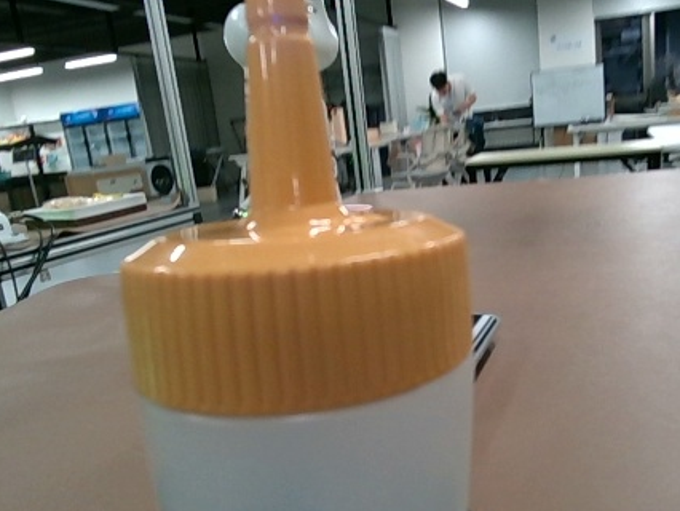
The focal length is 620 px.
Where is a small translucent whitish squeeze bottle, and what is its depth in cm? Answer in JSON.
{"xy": [299, 332], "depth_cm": 7.5}
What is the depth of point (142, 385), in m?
0.084
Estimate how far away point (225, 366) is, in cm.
7.5
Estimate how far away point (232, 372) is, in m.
0.075
